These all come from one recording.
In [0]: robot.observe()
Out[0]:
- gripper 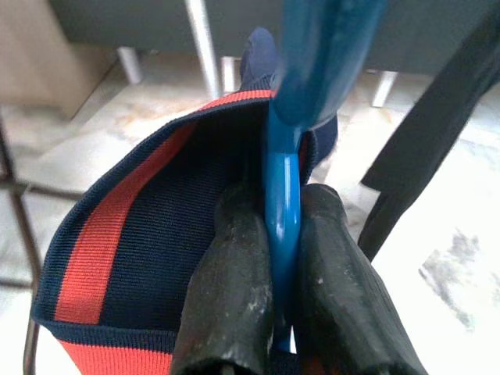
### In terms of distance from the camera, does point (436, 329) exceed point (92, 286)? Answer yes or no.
Yes.

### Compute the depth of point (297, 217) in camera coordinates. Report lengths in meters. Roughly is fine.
0.07 metres.

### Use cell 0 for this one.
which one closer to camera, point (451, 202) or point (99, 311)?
Point (99, 311).

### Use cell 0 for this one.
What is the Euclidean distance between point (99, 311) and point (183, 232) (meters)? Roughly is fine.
0.03 metres.

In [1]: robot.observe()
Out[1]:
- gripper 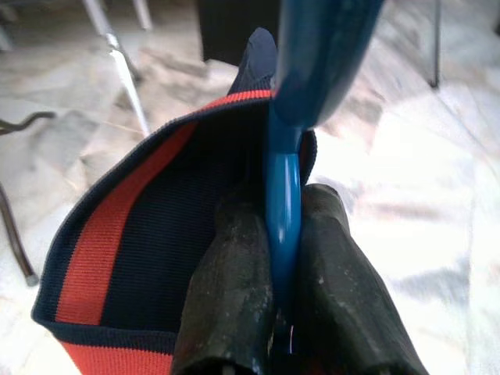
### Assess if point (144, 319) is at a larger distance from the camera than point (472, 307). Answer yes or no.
No.

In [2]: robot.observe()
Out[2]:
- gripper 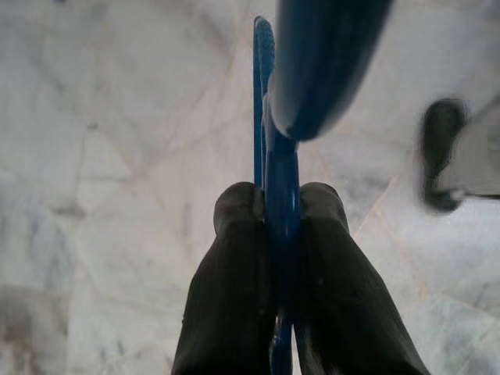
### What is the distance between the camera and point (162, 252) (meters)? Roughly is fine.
0.77 metres.

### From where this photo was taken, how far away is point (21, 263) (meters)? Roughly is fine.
0.92 metres.

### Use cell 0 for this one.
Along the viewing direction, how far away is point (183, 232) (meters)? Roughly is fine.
0.10 metres.

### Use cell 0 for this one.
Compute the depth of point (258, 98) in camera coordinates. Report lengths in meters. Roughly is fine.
0.08 metres.

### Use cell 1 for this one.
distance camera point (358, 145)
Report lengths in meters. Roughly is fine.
1.05 metres.

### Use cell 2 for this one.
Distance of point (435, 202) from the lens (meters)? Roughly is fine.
0.57 metres.

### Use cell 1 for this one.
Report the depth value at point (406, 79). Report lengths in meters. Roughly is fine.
1.25 metres.

